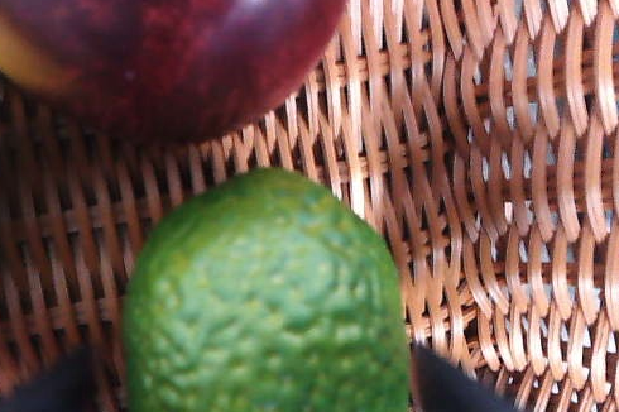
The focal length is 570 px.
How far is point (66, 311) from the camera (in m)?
0.137
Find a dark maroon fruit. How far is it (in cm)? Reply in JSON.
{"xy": [157, 17], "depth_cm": 7.5}
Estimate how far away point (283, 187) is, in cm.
9.2
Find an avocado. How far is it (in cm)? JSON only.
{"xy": [263, 295], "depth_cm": 8.5}
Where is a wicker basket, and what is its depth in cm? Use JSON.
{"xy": [522, 104], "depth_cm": 12.3}
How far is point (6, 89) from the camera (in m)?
0.127
